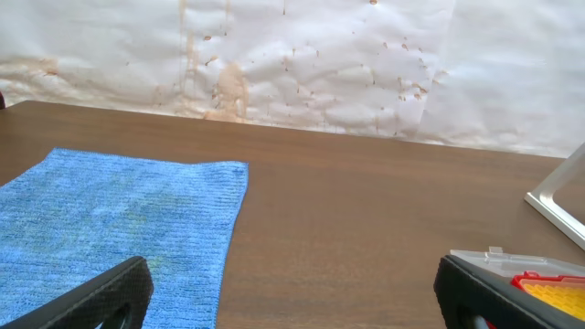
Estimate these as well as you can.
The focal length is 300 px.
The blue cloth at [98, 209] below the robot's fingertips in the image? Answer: no
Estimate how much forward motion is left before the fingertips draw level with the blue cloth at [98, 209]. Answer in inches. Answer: 8
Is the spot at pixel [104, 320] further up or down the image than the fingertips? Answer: down
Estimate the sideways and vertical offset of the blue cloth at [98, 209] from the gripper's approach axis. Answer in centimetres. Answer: left by 23 and down by 13
